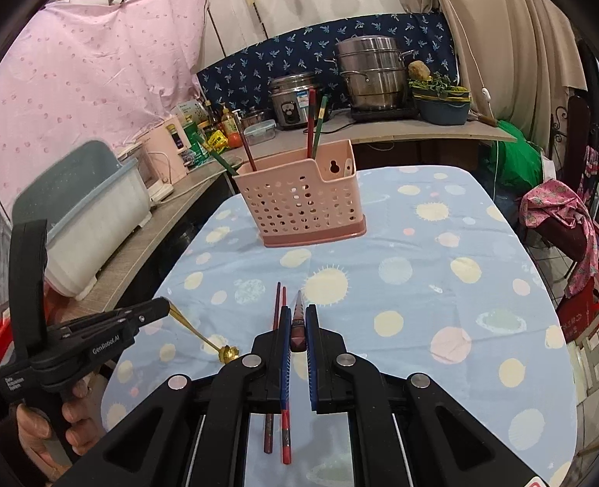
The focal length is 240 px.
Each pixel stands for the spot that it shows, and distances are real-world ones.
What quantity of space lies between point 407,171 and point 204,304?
1.712 ft

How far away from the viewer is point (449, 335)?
21.3 cm

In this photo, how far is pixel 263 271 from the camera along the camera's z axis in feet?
1.27

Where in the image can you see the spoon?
[205, 337]

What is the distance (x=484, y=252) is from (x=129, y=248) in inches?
28.83

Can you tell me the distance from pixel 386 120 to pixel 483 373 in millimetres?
934

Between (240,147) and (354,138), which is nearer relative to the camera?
(354,138)

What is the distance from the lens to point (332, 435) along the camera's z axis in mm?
174

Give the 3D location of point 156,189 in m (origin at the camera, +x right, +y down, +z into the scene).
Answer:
(-0.489, -0.191, 0.703)

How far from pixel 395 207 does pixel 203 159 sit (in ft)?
2.84

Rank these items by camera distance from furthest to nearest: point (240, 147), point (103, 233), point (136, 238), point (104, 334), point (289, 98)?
point (240, 147)
point (289, 98)
point (136, 238)
point (103, 233)
point (104, 334)

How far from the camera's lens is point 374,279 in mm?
309

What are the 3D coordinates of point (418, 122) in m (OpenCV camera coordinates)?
(0.461, -0.480, 0.768)

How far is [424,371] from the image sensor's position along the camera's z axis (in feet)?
0.64

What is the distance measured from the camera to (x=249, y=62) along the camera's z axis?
103.6cm

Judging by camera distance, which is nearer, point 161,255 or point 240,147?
point 161,255

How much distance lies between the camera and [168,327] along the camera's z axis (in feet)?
1.14

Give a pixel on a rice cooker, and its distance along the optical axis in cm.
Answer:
(293,99), 91.1 cm

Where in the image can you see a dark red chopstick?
[298, 324]

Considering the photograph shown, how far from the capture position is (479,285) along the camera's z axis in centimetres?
24.3

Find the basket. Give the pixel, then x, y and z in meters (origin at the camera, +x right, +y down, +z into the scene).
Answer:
(306,204), at (0.010, -0.060, 0.364)
